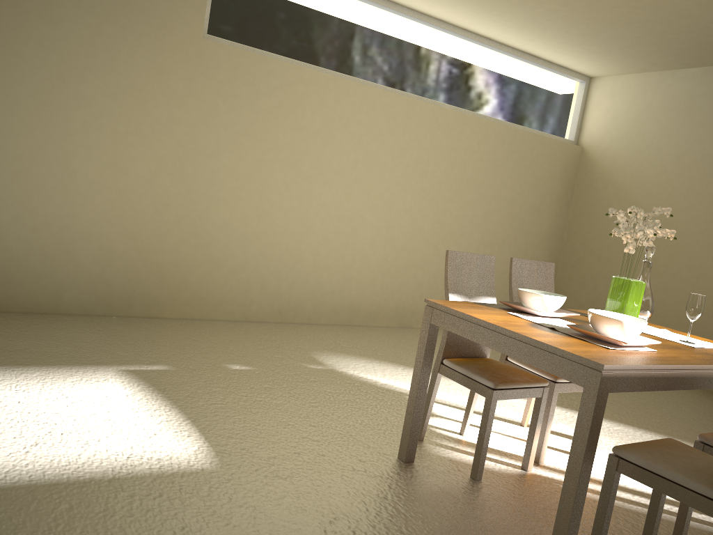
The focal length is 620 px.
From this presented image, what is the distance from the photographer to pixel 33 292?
174 inches

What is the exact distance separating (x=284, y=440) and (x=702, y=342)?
2.07 metres

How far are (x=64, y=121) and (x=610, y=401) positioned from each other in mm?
4506

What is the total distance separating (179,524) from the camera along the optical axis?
6.96ft

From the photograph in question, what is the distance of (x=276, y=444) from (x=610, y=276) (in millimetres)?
4891

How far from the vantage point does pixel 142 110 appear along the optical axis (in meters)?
4.58

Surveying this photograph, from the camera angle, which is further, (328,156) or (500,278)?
(500,278)

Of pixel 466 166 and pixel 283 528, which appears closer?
pixel 283 528

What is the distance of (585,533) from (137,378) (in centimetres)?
242

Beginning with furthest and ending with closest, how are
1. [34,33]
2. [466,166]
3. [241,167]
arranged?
[466,166]
[241,167]
[34,33]

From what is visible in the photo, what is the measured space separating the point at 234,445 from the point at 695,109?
18.0ft

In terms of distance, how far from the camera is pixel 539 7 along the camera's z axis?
509 cm

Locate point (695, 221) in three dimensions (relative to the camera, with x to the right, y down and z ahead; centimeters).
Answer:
(324, -44, 589)

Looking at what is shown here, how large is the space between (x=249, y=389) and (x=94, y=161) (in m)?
2.13

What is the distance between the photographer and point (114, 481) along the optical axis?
2.33 m

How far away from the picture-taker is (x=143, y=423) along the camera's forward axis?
2891 mm

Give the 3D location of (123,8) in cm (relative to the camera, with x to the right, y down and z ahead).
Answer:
(-166, -184, 440)

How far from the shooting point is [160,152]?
470 centimetres

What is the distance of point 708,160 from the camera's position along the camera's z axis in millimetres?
5839

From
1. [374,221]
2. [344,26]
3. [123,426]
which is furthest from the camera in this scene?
[374,221]

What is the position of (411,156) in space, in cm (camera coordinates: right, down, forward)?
(53, -106, 588)

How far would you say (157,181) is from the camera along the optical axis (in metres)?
4.73

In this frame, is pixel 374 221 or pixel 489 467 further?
pixel 374 221
